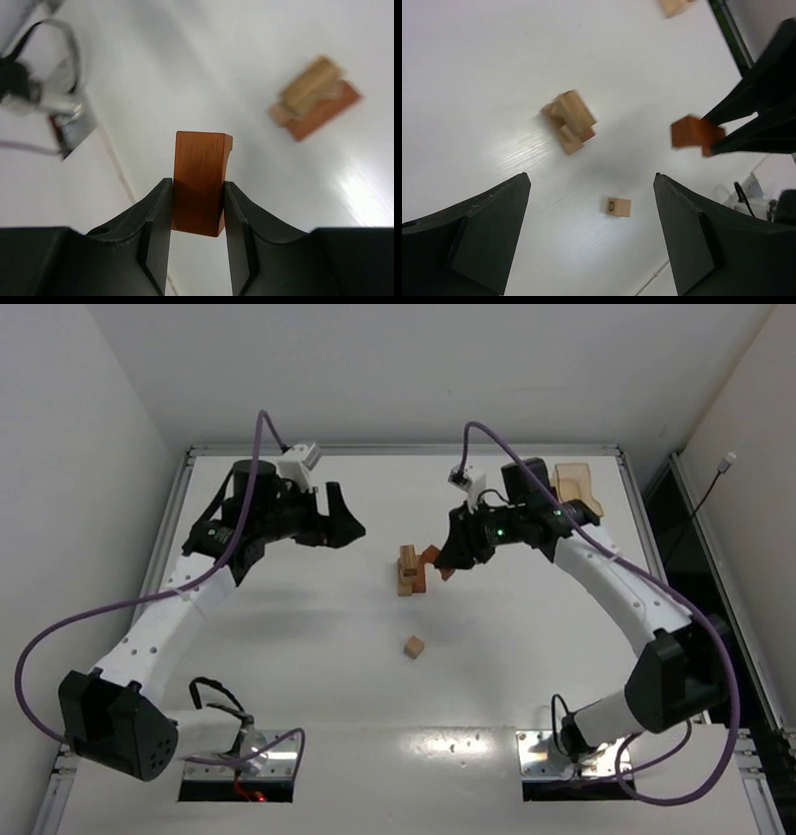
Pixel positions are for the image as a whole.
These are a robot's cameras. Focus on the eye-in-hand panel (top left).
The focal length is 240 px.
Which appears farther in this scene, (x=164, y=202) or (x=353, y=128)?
(x=353, y=128)

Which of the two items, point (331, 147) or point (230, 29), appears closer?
point (331, 147)

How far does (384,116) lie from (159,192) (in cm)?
29.2

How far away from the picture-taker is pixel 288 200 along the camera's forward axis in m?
0.323

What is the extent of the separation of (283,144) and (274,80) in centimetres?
9.1

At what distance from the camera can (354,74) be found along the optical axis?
0.969 ft

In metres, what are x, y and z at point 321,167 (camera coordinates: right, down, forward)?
(0.153, 0.021, 0.307)

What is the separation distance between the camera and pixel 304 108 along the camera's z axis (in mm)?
279

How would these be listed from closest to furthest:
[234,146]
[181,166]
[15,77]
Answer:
[181,166], [234,146], [15,77]

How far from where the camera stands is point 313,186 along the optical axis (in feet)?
1.019

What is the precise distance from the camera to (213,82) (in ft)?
1.242

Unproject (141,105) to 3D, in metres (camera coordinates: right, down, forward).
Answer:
(-0.109, -0.083, 0.440)

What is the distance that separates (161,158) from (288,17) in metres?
0.284

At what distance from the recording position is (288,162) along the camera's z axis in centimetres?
32.5

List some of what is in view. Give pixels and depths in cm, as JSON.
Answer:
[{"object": "reddish-brown block", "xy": [202, 160], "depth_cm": 13.9}]

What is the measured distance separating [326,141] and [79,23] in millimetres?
550

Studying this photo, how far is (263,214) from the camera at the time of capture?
9.1 cm

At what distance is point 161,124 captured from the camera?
418mm
